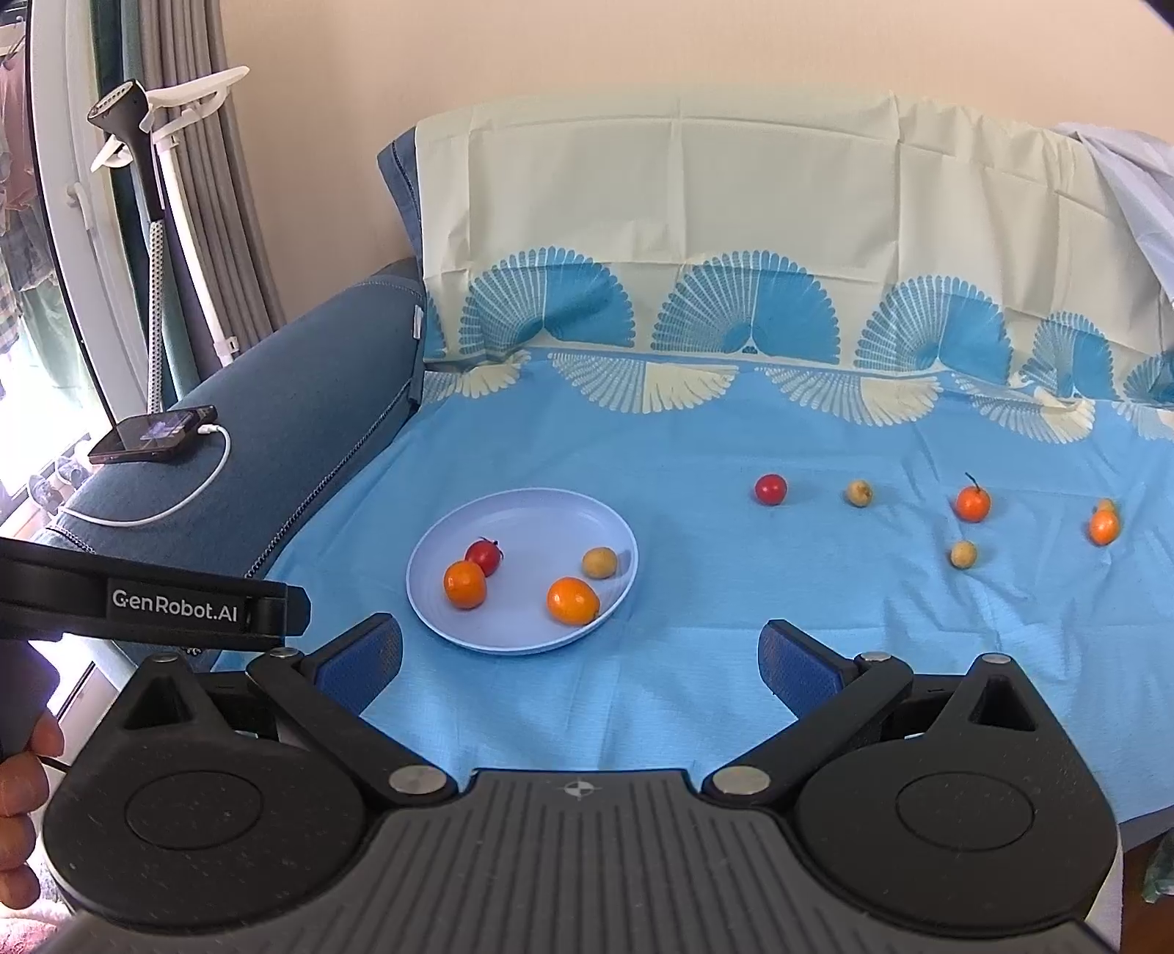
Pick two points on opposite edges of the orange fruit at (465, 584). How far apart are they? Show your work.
Physical size ≈ 4.0 cm
Endpoints: (465, 560), (465, 609)
Size in the image = 609 - 560 = 49 px
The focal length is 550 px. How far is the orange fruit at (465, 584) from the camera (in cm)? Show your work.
Depth = focal length × physical size / size in the image = 550 × 4.0 / 49 = 44.9 cm
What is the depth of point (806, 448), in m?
0.582
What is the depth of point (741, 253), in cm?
68.3
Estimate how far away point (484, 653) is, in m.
0.399
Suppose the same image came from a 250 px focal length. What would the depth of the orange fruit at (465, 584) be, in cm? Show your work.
Depth = focal length × physical size / size in the image = 250 × 4.0 / 49 = 20.4 cm
